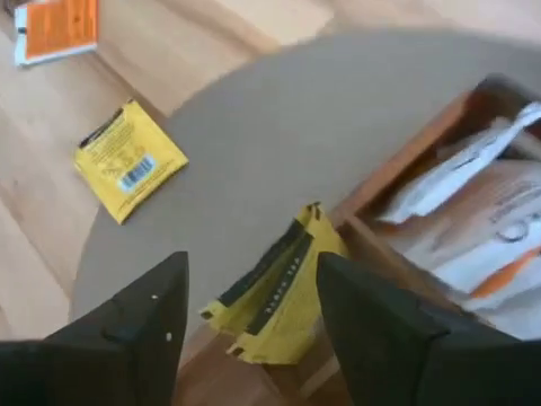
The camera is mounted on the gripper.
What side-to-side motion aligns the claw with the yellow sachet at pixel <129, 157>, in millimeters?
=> 77 millimeters left
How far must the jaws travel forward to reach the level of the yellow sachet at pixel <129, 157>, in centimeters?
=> 15.8 centimeters
